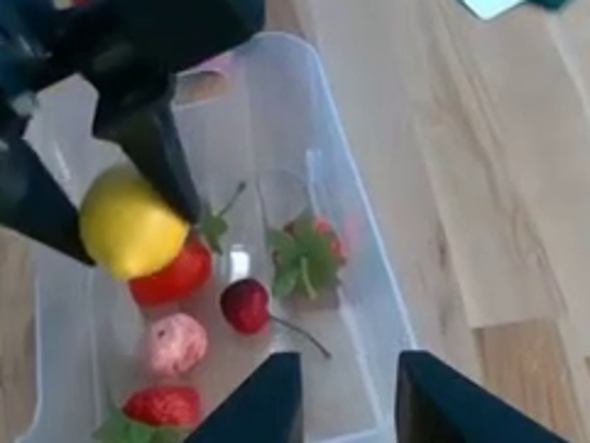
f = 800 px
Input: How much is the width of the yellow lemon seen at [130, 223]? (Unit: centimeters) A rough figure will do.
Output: 4 cm.
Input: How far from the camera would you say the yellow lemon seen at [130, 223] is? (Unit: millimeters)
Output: 298 mm.
